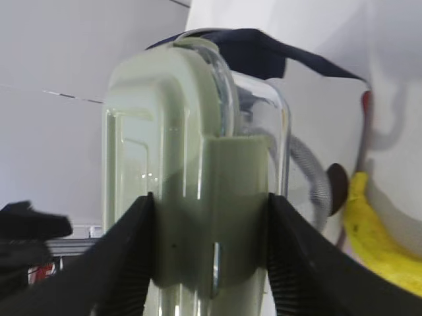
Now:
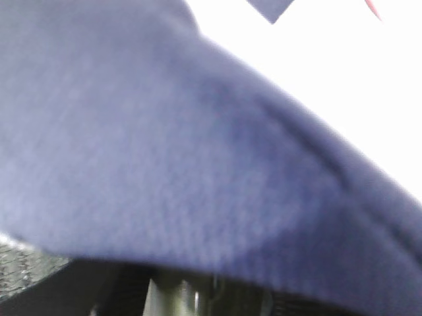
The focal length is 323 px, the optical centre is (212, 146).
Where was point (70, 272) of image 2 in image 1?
on the gripper
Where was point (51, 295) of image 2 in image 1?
on the gripper
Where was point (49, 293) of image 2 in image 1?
on the gripper
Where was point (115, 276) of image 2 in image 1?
on the gripper
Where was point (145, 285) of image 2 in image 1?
on the gripper
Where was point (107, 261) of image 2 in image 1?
on the gripper
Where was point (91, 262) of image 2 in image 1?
on the gripper
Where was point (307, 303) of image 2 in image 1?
on the gripper
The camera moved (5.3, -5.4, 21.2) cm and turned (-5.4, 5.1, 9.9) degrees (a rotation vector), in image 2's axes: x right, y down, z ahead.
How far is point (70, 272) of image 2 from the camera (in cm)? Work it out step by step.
Same point in image 1: it moves with the camera, so can't triangulate
Estimated depth ≈ 7.1 cm
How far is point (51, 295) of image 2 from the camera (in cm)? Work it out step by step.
Same point in image 1: it moves with the camera, so can't triangulate
Estimated depth ≈ 6.2 cm
